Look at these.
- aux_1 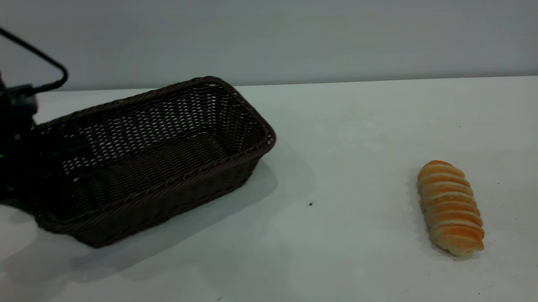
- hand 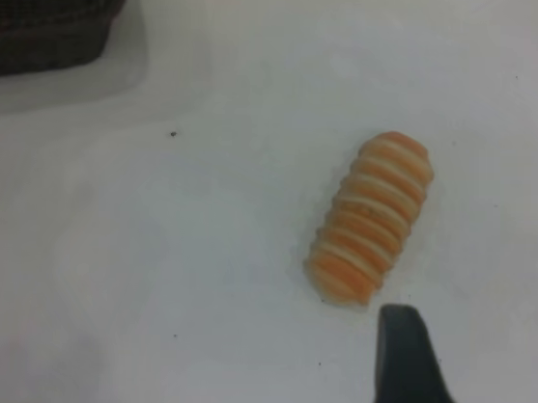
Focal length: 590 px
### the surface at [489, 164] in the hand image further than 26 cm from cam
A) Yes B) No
A

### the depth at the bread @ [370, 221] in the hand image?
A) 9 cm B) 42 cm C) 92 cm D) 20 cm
B

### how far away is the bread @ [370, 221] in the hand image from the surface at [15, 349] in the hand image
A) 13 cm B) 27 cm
B

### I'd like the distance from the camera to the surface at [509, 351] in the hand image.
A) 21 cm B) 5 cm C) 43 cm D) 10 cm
C

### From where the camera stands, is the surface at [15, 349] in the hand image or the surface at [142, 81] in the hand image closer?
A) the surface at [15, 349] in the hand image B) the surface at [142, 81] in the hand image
A

